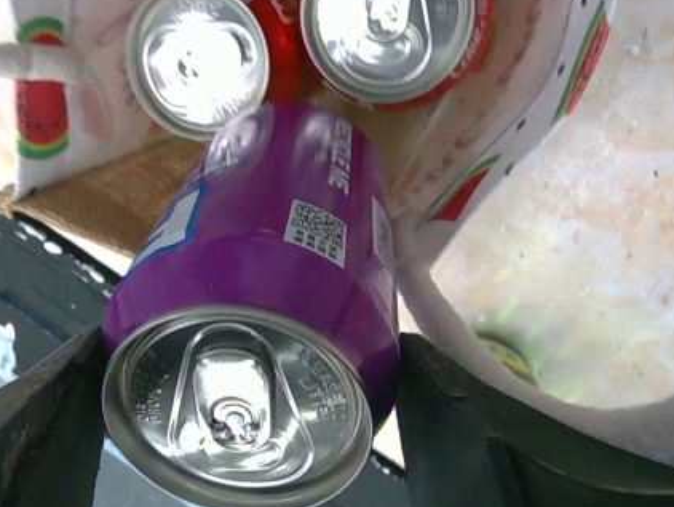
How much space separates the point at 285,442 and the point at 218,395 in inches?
0.68

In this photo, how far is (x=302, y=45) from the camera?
0.729ft

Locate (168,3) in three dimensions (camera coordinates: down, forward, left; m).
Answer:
(-0.085, 0.208, 0.058)

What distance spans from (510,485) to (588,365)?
29.9cm

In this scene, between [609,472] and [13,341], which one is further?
[13,341]

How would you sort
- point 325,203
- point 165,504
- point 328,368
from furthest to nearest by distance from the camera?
1. point 165,504
2. point 325,203
3. point 328,368

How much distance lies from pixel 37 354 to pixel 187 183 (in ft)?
1.099

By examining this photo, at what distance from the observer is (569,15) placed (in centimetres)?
18.0

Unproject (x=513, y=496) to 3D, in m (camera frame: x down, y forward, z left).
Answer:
(0.029, 0.078, -0.021)

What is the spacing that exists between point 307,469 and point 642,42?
0.838 ft

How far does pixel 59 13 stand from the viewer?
199 millimetres

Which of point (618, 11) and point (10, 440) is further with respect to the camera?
point (618, 11)

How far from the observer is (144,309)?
0.380 ft

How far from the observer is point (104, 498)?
0.463m

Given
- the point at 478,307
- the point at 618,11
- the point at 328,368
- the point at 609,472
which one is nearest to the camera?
the point at 609,472

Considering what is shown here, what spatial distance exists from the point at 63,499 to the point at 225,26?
16.1 centimetres

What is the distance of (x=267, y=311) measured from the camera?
0.113m

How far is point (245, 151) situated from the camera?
154mm

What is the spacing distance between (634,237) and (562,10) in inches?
6.71

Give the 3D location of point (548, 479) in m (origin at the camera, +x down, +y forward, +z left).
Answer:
(0.024, 0.069, -0.022)

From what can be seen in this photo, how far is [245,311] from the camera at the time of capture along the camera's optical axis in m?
0.112

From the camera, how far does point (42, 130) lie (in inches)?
8.00
